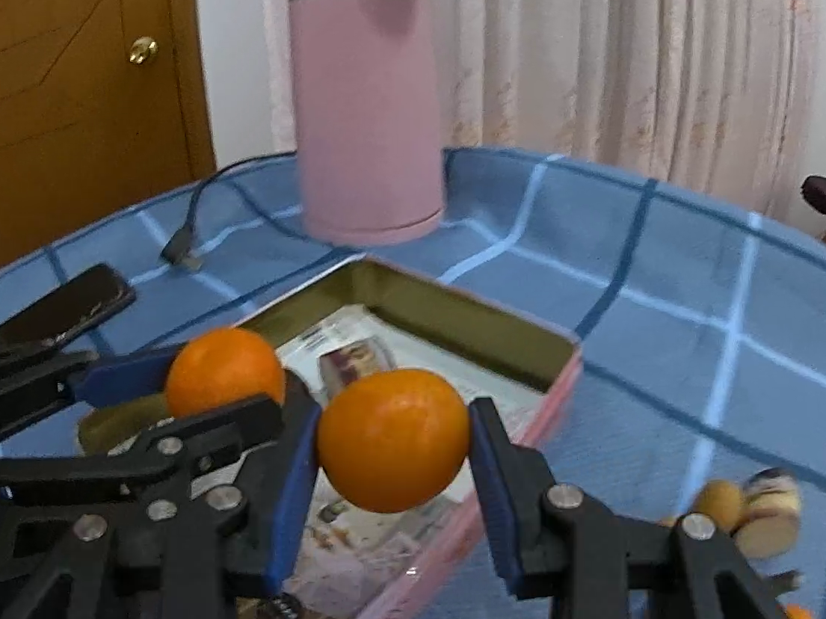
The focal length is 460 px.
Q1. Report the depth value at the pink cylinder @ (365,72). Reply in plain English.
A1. From the look of it, the pink cylinder @ (365,72) is 323 mm from the camera.

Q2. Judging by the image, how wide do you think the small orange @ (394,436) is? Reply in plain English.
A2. Width-wise, the small orange @ (394,436) comes in at 38 mm.

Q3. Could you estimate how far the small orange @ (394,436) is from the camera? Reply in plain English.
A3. In camera coordinates, the small orange @ (394,436) has a depth of 101 mm.

